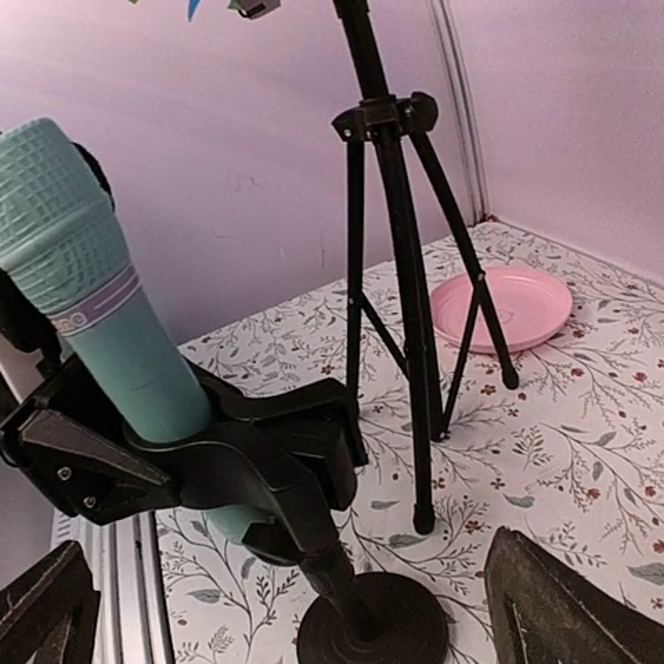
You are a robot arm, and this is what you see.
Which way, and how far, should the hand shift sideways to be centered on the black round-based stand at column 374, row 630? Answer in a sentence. Lining my fingers up with the black round-based stand at column 374, row 630 takes a sideways move of 6cm right.
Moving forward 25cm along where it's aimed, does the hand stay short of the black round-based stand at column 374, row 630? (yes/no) No
